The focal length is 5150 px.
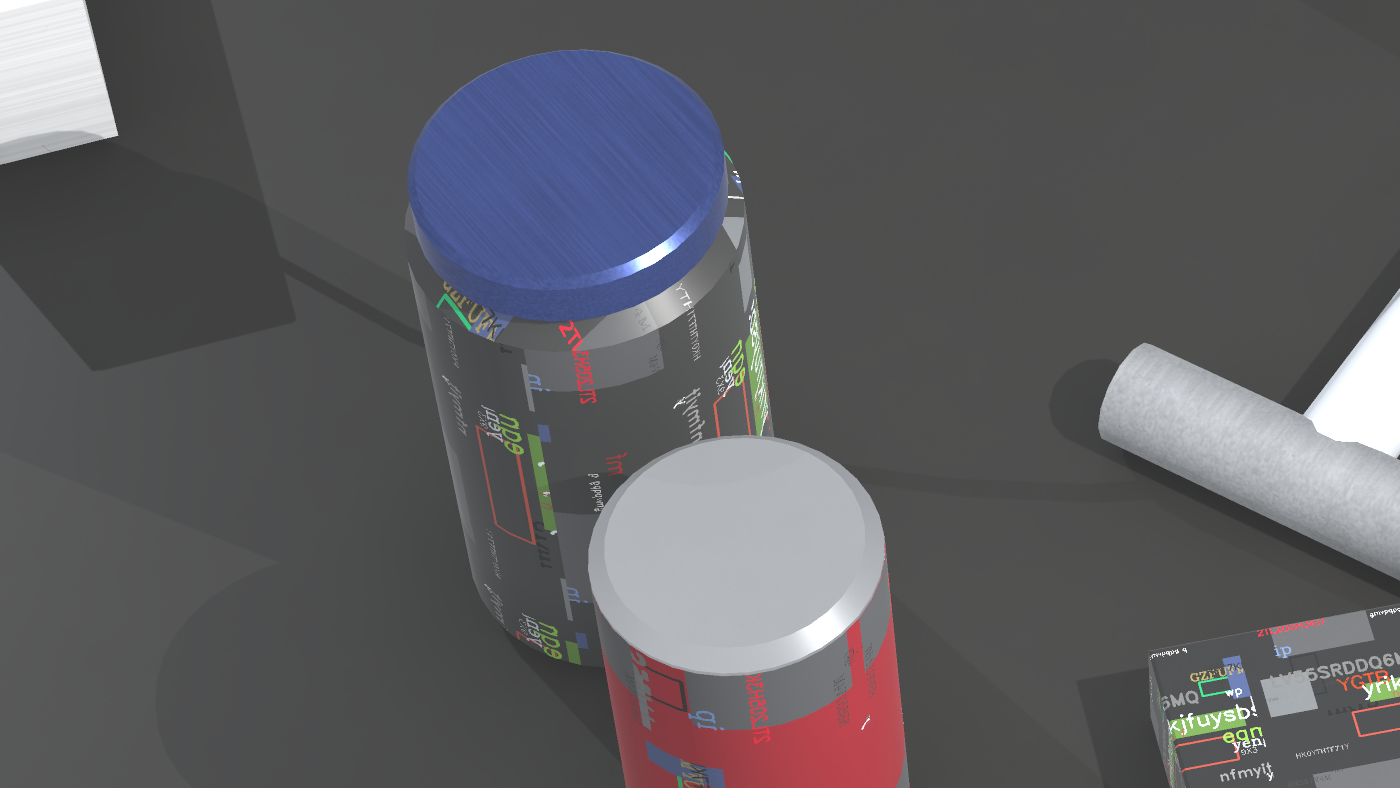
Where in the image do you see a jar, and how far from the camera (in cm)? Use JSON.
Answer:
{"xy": [575, 311], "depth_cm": 116.1}

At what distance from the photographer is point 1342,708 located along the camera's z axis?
120.8 cm

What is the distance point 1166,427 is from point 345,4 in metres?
0.282

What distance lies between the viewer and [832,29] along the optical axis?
4.584ft

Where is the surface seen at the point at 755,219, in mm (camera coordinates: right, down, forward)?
(15, -46, 1357)

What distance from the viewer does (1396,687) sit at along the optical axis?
3.973ft

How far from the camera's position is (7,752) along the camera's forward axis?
4.168 feet

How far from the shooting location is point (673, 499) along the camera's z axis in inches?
45.14

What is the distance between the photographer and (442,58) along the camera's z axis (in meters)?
1.403

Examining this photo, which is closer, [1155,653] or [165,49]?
[1155,653]

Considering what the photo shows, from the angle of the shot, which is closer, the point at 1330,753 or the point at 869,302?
the point at 1330,753

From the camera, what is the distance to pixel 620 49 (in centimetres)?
140.0

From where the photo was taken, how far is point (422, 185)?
1175 millimetres

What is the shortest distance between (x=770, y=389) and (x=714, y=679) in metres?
0.208

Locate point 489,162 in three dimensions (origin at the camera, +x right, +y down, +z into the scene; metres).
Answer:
(-0.048, -0.053, 1.178)

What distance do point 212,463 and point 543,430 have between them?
0.519ft

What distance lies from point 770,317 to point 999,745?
149mm
